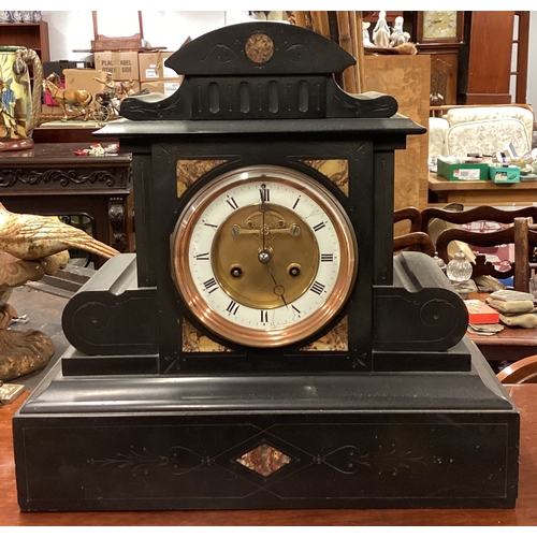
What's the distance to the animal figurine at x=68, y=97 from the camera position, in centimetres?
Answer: 368.7 centimetres
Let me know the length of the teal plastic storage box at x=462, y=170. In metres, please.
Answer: 0.173 metres
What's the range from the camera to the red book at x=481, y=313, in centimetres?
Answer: 263.3 centimetres
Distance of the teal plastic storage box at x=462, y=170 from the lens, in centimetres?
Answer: 393.8 centimetres
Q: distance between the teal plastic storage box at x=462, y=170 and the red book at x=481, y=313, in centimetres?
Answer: 138.3 centimetres
